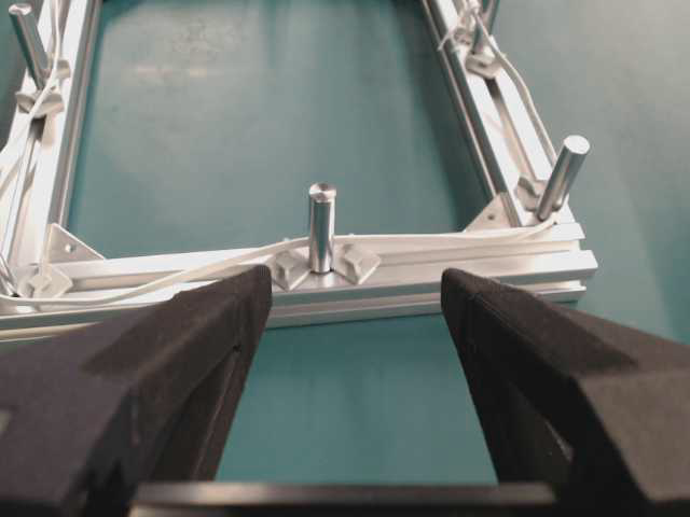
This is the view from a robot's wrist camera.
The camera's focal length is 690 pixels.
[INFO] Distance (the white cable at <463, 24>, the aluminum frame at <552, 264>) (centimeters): 20
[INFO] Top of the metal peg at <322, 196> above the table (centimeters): 8
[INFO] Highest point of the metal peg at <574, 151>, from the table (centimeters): 8
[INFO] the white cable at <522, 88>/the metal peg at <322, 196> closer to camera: metal peg
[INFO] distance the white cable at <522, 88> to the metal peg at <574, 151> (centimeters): 15
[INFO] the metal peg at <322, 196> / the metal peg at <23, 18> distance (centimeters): 21
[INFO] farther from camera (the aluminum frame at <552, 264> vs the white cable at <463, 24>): white cable
